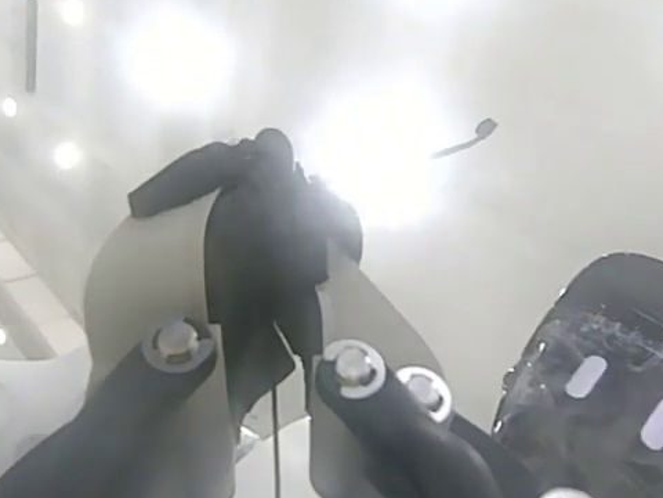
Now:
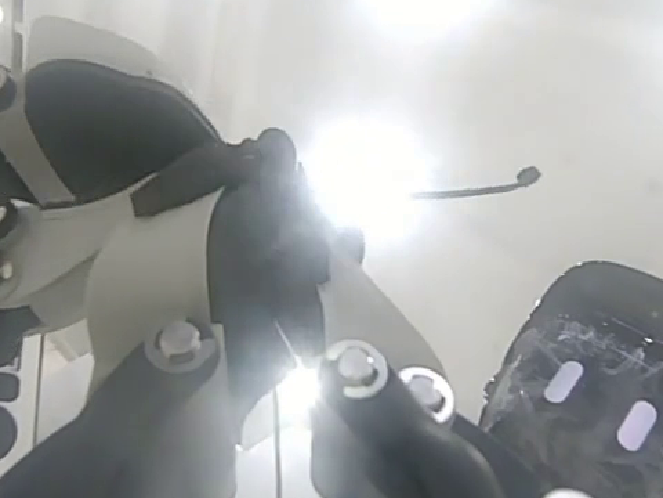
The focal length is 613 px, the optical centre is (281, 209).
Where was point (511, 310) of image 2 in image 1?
[523, 289]
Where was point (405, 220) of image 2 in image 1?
[419, 196]
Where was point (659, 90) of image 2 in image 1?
out of view
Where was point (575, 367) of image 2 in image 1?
[598, 362]
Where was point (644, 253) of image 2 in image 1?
[661, 235]
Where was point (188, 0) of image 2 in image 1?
out of view
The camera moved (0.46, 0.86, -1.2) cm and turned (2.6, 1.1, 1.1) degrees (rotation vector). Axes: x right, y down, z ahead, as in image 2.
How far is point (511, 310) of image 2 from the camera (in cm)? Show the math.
Same point in image 1: (523, 289)
Lens distortion: small
Corrected for the turn = (523, 289) rotated by (-2.6, -1.1, -1.1) degrees = (513, 312)
Shift in x = 513 - 511 = 2 px, too small to triangulate
Depth by eye: about 393.0 cm
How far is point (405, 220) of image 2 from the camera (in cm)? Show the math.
Same point in image 1: (419, 196)
Lens distortion: small
Corrected for the turn = (419, 196) rotated by (-2.6, -1.1, -1.1) degrees = (407, 221)
Shift in x = 407 - 405 = 2 px, too small to triangulate
Depth by eye: about 427.5 cm
